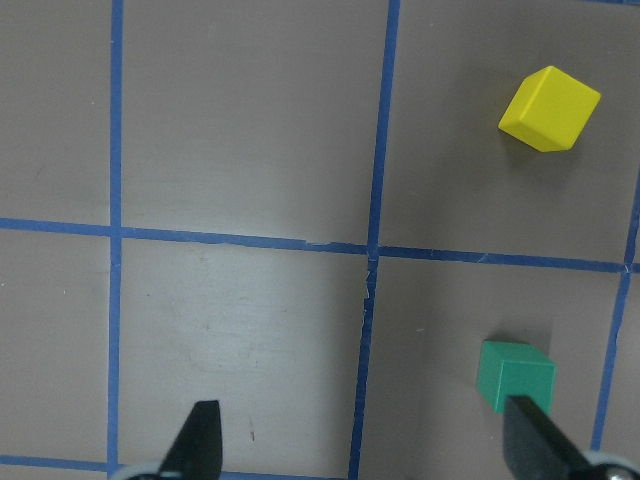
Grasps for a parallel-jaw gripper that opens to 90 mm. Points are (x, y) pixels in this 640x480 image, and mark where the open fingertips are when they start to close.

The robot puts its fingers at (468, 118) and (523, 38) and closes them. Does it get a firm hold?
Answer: No

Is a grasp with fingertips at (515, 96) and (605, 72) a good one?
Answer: No

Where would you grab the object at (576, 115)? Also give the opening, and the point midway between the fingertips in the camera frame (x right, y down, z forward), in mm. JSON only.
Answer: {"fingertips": [[515, 152], [571, 74]], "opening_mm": 79, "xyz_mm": [189, -110, 398]}

